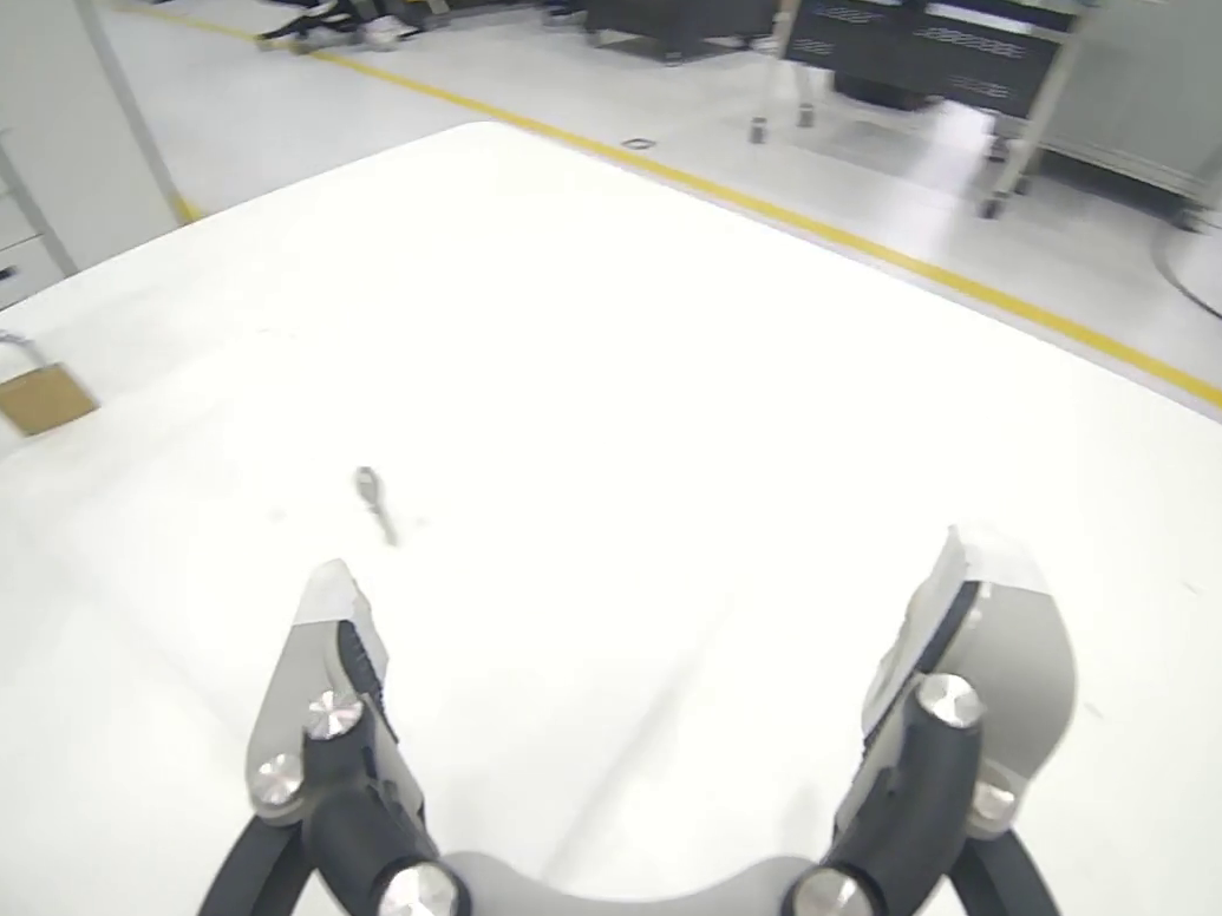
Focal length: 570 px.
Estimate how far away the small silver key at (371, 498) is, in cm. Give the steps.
Actual size ≈ 3.6 cm
Opposite edges: (363, 467), (383, 538)
Apparent size = sqrt((383 - 363)^2 + (538 - 467)^2) = 74 px
Distance = focal length * actual size / apparent size = 570 * 3.6 / 74 = 27.7 cm
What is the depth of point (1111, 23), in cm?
183.0
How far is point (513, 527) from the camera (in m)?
0.28
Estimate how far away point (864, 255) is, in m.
1.81
